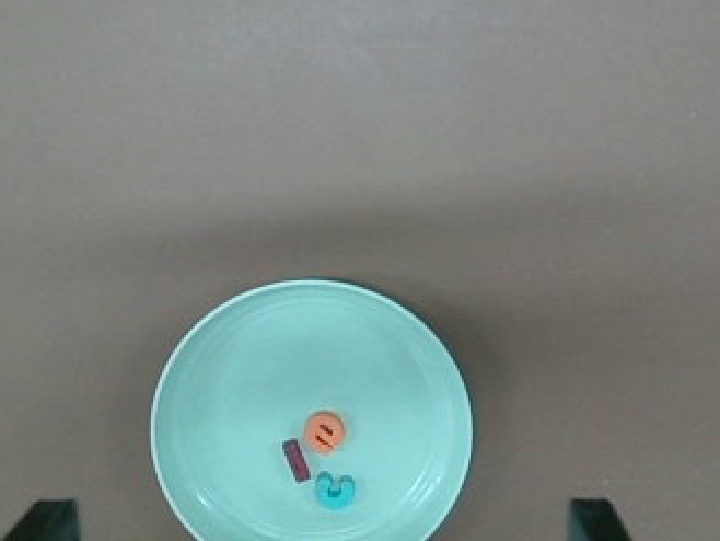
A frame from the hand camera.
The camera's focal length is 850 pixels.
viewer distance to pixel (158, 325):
54cm
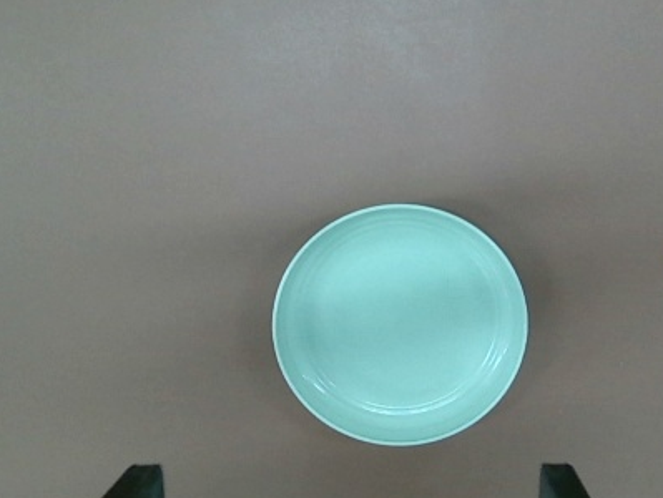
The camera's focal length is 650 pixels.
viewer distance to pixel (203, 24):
49cm
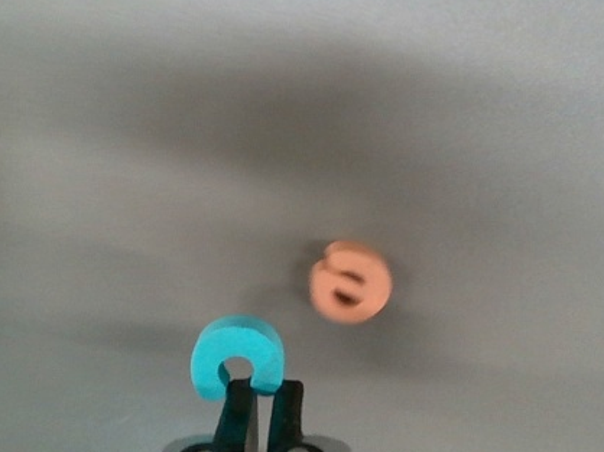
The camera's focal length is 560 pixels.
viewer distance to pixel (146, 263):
19cm
